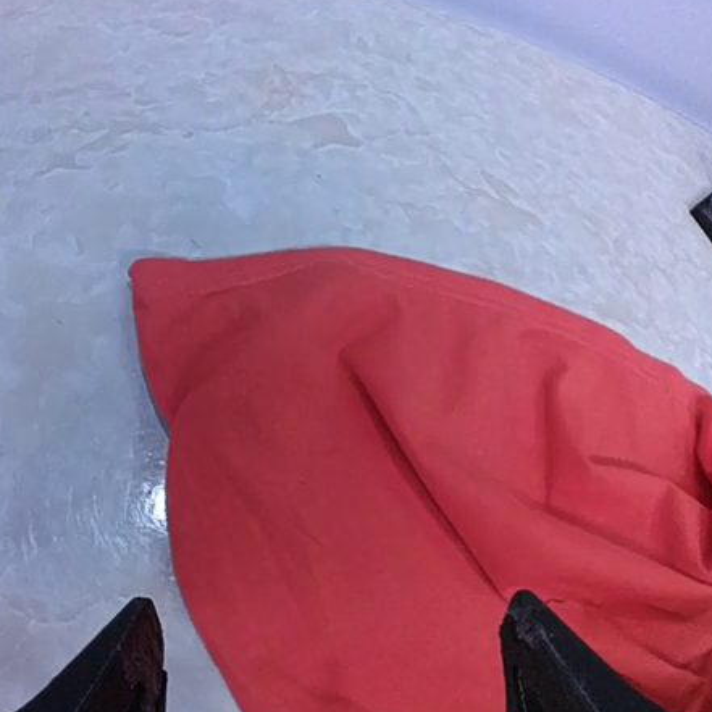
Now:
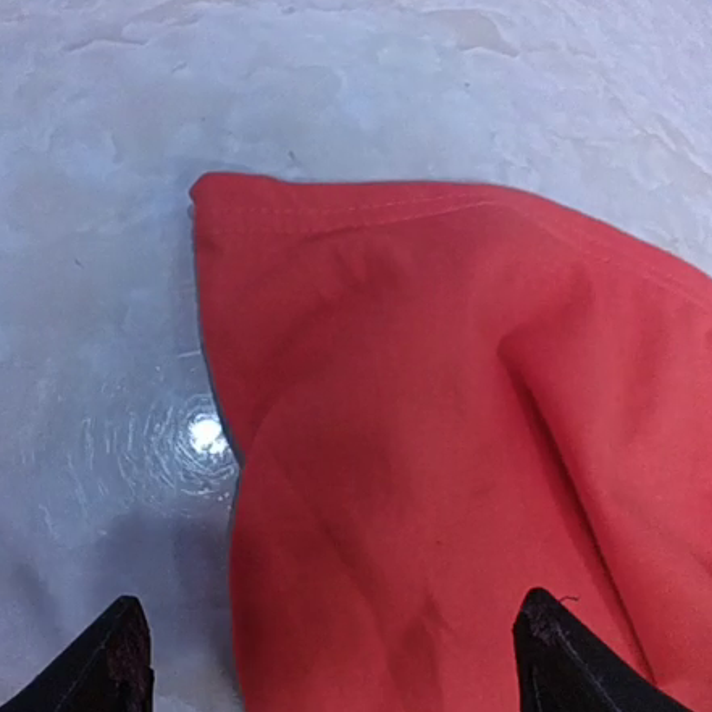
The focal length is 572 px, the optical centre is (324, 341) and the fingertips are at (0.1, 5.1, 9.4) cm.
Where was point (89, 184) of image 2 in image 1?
[62, 270]
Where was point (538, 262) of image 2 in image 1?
[363, 296]
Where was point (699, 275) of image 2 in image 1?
[511, 291]
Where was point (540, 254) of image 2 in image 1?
[365, 291]
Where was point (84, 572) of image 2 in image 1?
[74, 515]
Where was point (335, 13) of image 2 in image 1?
[221, 133]
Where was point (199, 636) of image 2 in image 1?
[149, 551]
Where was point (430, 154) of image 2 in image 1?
[289, 230]
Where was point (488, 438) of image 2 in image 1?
[333, 416]
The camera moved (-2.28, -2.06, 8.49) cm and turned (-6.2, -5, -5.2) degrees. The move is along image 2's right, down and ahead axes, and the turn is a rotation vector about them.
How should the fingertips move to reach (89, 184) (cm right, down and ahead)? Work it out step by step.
In image 1: (62, 270)
Lens distortion: too large to triangulate
Depth ≈ 15.3 cm
Right of the camera ≈ -6.9 cm
Down from the camera ≈ -4.6 cm
From the fingertips = (right, down, depth) - fingertips = (-6.9, -4.6, 15.3) - (0.1, 5.1, 9.4) = (-7.0, -9.7, 5.9) cm
If I closed now, would that point be between the fingertips? no
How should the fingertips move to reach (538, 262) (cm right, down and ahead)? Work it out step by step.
In image 1: (363, 296)
Lens distortion: too large to triangulate
Depth ≈ 17.1 cm
Right of the camera ≈ 6.8 cm
Down from the camera ≈ -2.5 cm
From the fingertips = (right, down, depth) - fingertips = (6.8, -2.5, 17.1) - (0.1, 5.1, 9.4) = (6.7, -7.6, 7.7) cm
If I closed now, would that point be between the fingertips? no
